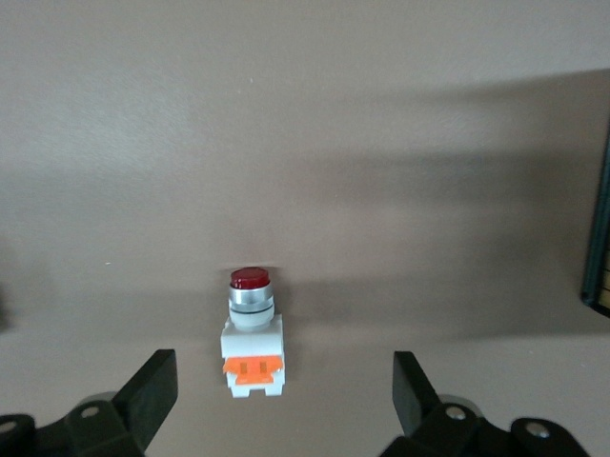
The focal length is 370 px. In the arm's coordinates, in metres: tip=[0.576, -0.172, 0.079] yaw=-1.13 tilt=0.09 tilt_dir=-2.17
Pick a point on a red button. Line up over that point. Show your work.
Red button: pixel (253, 333)
Spot straight below the gripper: (286, 302)
Error right in the picture ≈ -0.021 m
Error up in the picture ≈ -0.009 m
Picture right, in the arm's axes = (cos(yaw), sin(yaw)) = (cos(-1.13), sin(-1.13)) = (0.427, -0.904)
Picture up, in the arm's axes = (-sin(yaw), cos(yaw)) = (0.904, 0.427)
Move = error right × picture right + error up × picture up = -0.021 × (0.427, -0.904) + (-0.009) × (0.904, 0.427) = (-0.017, 0.015) m
New position = tip + move = (0.576, -0.172) + (-0.017, 0.015) = (0.559, -0.157) m
Distance to move = √((-0.017)² + 0.015²) = 0.023 m
Lined up before moving (within 0.02 m)? 0.023 ≥ 0.02, so no
